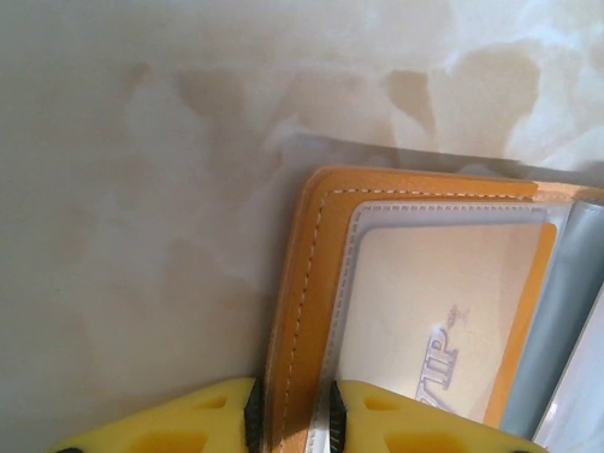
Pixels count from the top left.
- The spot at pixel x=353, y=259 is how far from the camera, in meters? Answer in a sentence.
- The distance between the lens and the spot at pixel x=353, y=259 is 0.08m.
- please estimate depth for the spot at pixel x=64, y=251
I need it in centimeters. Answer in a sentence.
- Seen from the camera, the spot at pixel x=64, y=251 lies at a depth of 7cm.
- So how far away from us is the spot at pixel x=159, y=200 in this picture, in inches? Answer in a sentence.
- The spot at pixel x=159, y=200 sits 3in from the camera.
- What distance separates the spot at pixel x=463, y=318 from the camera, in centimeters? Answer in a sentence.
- The spot at pixel x=463, y=318 is at a depth of 10cm.
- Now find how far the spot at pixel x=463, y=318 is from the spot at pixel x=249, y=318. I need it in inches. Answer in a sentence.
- The straight-line distance between the spot at pixel x=249, y=318 and the spot at pixel x=463, y=318 is 2in.
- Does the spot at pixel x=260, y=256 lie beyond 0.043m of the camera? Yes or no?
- yes
